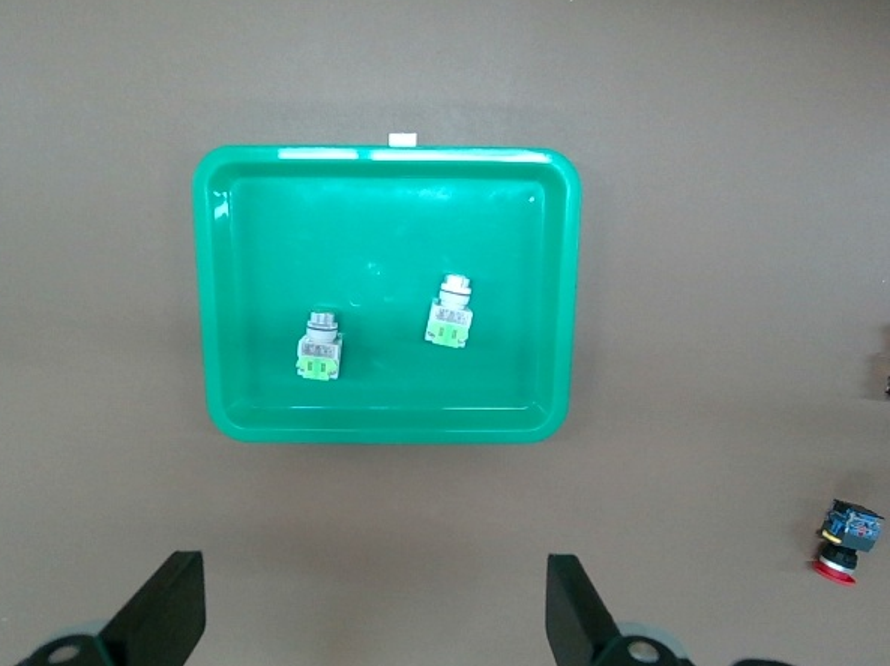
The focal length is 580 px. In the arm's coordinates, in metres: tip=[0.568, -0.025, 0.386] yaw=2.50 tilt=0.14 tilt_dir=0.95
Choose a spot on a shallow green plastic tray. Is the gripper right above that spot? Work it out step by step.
Shallow green plastic tray: pixel (354, 234)
Going straight down, the gripper lands at: (401, 316)
Offset right in the picture ≈ -0.040 m
Offset up in the picture ≈ 0.077 m
Picture right, in the arm's axes = (cos(yaw), sin(yaw)) = (cos(2.50), sin(2.50)) = (-0.801, 0.598)
Picture up, in the arm's axes = (-sin(yaw), cos(yaw)) = (-0.598, -0.801)
Move = offset right × picture right + offset up × picture up = -0.040 × (-0.801, 0.598) + 0.077 × (-0.598, -0.801) = (-0.014, -0.086) m
Goal = tip + move = (0.568, -0.025) + (-0.014, -0.086) = (0.554, -0.111) m
Distance to move = √((-0.014)² + (-0.086)²) = 0.087 m
Lined up (within 0.02 m)? 0.087 ≥ 0.02, so no
